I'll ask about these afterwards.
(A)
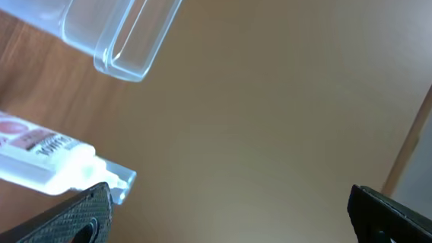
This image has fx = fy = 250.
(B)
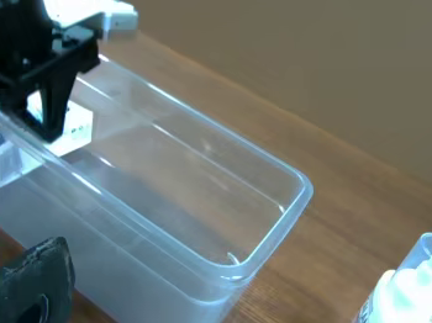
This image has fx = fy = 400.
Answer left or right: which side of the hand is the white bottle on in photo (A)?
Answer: left
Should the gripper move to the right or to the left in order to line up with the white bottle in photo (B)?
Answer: right
